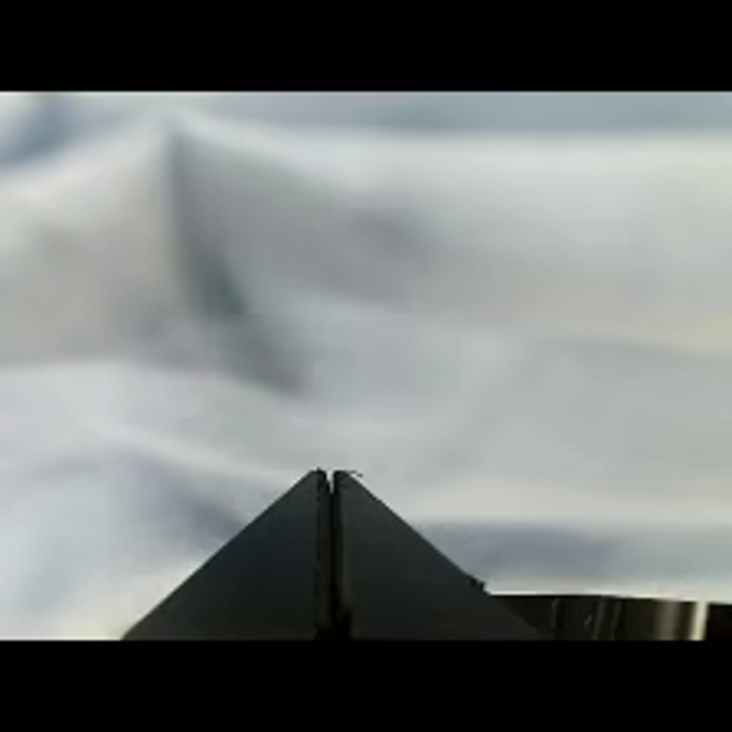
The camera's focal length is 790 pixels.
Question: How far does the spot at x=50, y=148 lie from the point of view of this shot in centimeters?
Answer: 22.5

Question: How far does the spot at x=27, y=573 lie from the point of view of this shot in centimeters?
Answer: 23.0

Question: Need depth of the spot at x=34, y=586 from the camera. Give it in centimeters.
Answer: 23.2

